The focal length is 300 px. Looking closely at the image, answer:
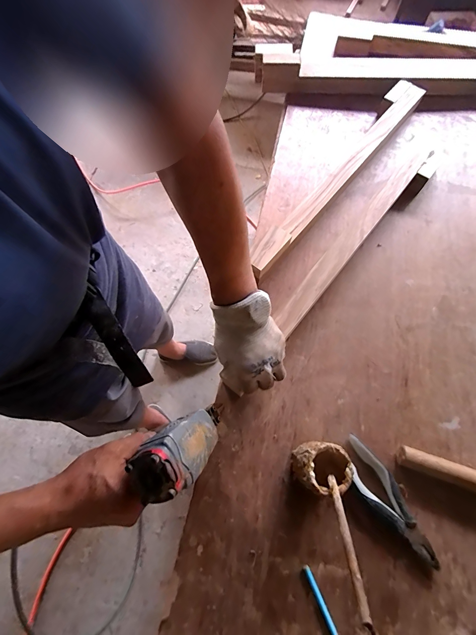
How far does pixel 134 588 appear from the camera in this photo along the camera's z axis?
1084mm

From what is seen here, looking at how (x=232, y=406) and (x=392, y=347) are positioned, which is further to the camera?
(x=392, y=347)

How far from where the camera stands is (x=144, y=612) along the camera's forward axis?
3.493ft

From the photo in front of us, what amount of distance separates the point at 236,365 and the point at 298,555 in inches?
11.81

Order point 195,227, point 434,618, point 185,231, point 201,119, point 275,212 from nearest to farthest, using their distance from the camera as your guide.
point 201,119 → point 195,227 → point 434,618 → point 275,212 → point 185,231

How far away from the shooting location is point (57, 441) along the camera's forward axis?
1.279 metres

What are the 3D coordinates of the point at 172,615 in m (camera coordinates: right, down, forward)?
(-0.091, 0.411, 0.410)

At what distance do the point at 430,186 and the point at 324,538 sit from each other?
789 millimetres

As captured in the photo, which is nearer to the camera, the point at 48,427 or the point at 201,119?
the point at 201,119

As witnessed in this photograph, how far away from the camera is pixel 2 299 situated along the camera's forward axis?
0.226 metres

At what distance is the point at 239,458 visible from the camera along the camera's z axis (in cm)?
48.4

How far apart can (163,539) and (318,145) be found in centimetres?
146.3

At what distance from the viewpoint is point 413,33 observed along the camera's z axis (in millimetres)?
933

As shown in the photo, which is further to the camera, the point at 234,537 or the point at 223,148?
the point at 234,537

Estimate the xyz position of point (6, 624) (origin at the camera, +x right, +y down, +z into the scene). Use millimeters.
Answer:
(-857, 1137, 1099)

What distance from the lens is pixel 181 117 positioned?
29.1cm

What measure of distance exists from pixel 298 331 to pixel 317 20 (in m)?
1.155

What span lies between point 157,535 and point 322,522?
983mm

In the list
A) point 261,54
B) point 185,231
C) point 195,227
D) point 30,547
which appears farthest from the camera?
point 185,231

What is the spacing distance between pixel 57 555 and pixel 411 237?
1.676 meters

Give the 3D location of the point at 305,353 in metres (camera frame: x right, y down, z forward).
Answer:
(0.127, 0.069, 0.562)

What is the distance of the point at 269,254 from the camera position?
1.812ft

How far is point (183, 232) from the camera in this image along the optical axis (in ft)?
5.883
